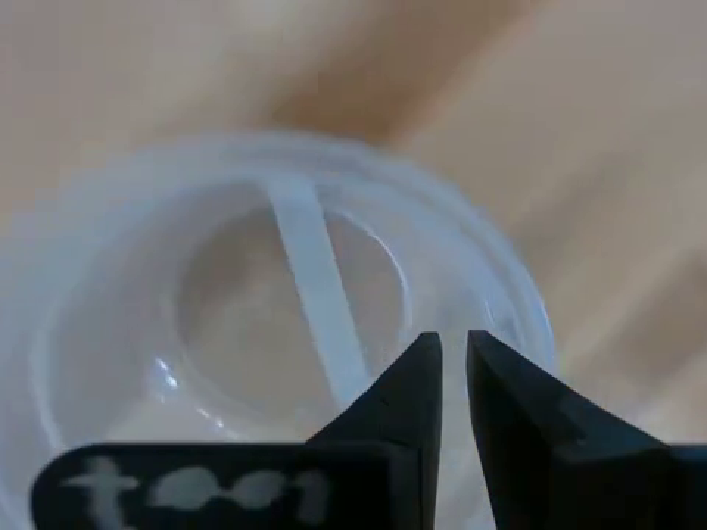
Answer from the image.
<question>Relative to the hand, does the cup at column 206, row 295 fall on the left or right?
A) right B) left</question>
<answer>B</answer>
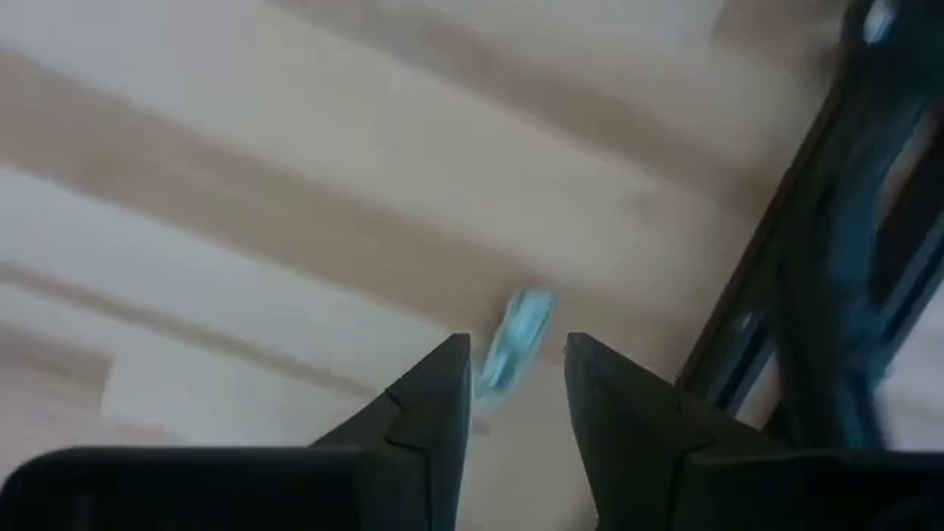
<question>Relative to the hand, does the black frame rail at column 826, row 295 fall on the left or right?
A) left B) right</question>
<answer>B</answer>
